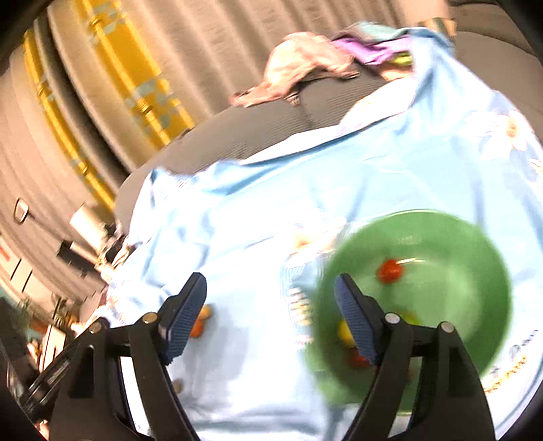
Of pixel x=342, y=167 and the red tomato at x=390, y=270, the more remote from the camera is pixel x=342, y=167.
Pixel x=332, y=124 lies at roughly 490 millimetres from the camera.
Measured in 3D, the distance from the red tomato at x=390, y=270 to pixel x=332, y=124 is 419 millimetres.
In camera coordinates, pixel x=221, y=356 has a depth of 252 millimetres.
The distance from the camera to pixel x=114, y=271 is 622 millimetres.
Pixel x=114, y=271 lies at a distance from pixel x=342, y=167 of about 848 millimetres.
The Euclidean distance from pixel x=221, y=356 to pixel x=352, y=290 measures 254 millimetres.
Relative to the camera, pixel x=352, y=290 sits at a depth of 93 millimetres.
